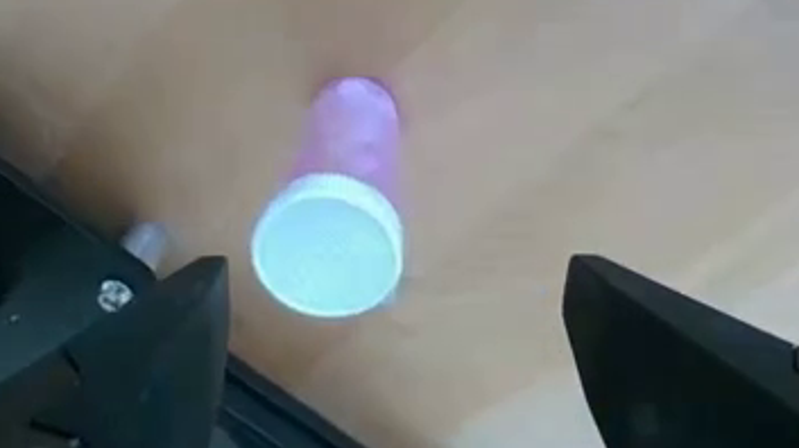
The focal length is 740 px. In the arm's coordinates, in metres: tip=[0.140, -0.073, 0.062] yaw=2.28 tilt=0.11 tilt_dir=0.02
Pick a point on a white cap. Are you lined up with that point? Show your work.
White cap: at (327, 247)
Going straight down, the gripper lands at: (392, 222)
Gap right in the image ≈ -0.012 m
Gap up in the image ≈ -0.006 m
Image right, in the arm's axes = (cos(yaw), sin(yaw)) = (cos(2.28), sin(2.28)) = (-0.651, 0.759)
Image up, in the arm's axes = (-sin(yaw), cos(yaw)) = (-0.759, -0.651)
Move = gap right · image right + gap up · image up = -0.012 · (-0.651, 0.759) + (-0.006) · (-0.759, -0.651) = (0.012, -0.005) m
New position = tip + move = (0.140, -0.073) + (0.012, -0.005) = (0.152, -0.078) m
Length of the move = √(0.012² + (-0.005)²) = 0.013 m
Lined up (within 0.02 m)? 0.013 < 0.02, so yes
